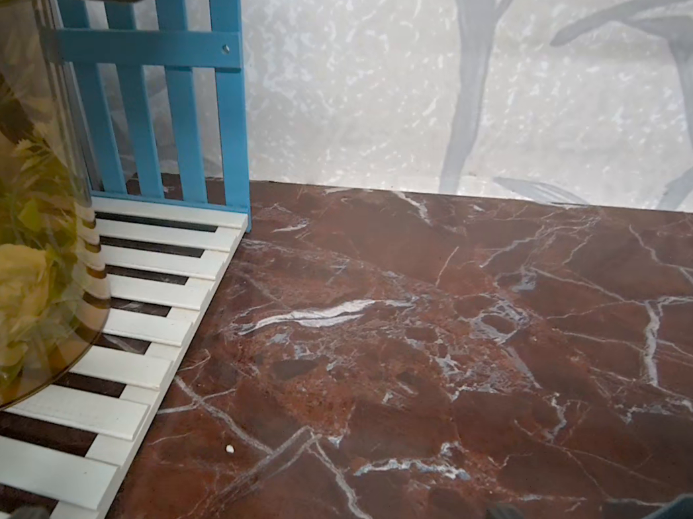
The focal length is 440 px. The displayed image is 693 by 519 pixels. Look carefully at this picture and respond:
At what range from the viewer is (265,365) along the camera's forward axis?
0.266 meters

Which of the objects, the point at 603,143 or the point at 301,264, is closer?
the point at 301,264

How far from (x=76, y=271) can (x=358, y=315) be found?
182mm

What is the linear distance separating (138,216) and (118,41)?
4.91 inches

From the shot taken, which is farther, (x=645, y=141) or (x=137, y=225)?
(x=645, y=141)

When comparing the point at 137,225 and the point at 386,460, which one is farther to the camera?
the point at 137,225

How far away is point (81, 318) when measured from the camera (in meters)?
0.228

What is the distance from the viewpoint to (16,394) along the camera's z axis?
7.82 inches

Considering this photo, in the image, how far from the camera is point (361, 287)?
33.7 cm

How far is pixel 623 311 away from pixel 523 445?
147 mm

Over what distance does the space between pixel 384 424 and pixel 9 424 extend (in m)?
0.195

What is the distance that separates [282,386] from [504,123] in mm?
335

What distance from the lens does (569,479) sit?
0.776 ft

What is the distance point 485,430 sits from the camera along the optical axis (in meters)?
0.252

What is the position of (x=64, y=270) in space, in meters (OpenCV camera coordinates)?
(-0.148, 0.005, 0.210)

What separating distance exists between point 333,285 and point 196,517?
0.180 metres

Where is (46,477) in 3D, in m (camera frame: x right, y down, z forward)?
(-0.134, 0.092, 0.175)

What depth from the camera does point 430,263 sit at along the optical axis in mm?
370

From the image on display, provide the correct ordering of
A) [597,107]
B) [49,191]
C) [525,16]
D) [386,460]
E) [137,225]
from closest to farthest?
[49,191] → [386,460] → [137,225] → [525,16] → [597,107]

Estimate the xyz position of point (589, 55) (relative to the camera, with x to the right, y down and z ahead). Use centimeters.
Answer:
(20.1, -16.3, 43.7)

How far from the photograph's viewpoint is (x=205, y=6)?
12.01 inches

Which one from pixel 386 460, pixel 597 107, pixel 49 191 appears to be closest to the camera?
pixel 49 191

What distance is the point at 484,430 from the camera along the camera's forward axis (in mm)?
252
